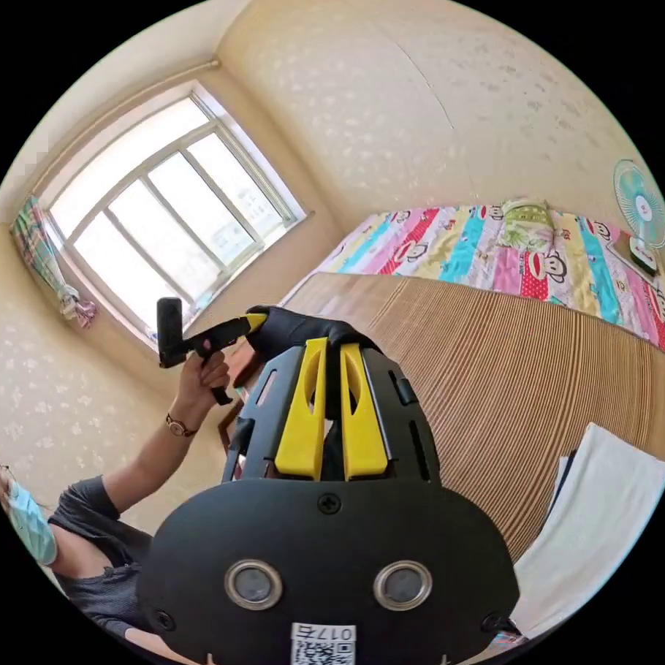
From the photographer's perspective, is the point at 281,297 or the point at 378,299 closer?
the point at 378,299

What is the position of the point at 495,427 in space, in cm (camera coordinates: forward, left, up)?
(37.1, -39.9, -22.2)

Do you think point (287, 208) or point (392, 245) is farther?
point (287, 208)

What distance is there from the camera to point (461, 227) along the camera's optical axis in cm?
91.8

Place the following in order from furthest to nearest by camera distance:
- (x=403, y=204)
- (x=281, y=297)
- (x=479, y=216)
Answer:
1. (x=281, y=297)
2. (x=403, y=204)
3. (x=479, y=216)

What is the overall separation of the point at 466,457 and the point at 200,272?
2137 mm

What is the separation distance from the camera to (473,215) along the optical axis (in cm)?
91.8

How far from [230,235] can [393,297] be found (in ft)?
5.361

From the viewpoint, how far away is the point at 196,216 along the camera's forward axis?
144.4 centimetres

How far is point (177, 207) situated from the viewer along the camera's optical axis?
1.322m

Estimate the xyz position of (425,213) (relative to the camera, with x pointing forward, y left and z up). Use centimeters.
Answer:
(119.6, -63.4, 81.7)

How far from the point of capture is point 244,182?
156.7cm

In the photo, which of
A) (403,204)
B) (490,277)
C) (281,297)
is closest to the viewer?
(490,277)

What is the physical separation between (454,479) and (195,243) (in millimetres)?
2219

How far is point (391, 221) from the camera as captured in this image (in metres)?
1.376

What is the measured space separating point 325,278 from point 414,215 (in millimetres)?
774

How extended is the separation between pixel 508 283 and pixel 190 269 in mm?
2186

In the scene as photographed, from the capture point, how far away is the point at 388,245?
1.179 metres

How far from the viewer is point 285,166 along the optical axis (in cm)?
152.9

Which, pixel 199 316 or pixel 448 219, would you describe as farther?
pixel 199 316

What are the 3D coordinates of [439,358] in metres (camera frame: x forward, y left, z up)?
(0.578, -0.330, -0.076)

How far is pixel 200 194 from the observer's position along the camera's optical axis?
1394 mm

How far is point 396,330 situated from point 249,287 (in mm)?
1422
